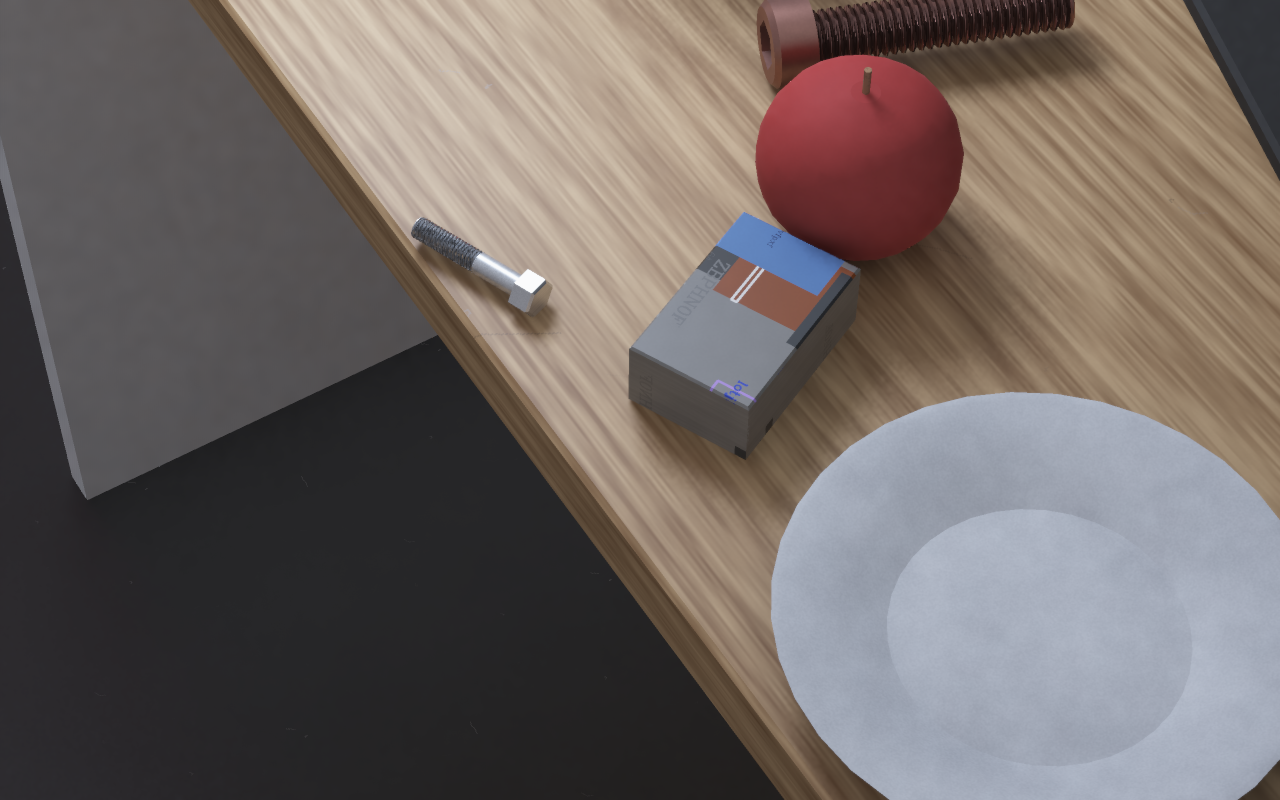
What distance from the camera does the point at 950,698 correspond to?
34.75 inches

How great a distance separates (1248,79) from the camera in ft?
3.375

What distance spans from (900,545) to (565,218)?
0.566 feet

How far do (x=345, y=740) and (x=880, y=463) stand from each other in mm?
765

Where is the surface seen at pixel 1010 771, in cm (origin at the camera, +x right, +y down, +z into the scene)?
(10.8, 10.8, 86.5)

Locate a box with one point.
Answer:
[743, 334]

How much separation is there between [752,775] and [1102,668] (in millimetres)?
744

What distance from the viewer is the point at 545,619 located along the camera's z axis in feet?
5.508

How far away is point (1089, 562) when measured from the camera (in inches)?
35.94

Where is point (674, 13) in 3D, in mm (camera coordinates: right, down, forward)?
(12, -137, 1059)

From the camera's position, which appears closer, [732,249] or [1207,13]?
[732,249]

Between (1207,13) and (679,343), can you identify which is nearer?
(679,343)

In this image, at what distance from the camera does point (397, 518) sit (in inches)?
67.71

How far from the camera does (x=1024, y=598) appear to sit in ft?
2.968

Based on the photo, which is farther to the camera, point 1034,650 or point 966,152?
point 966,152

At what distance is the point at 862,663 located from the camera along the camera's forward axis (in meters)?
0.884

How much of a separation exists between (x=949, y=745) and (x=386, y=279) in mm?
913

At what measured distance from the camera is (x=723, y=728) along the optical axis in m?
1.637
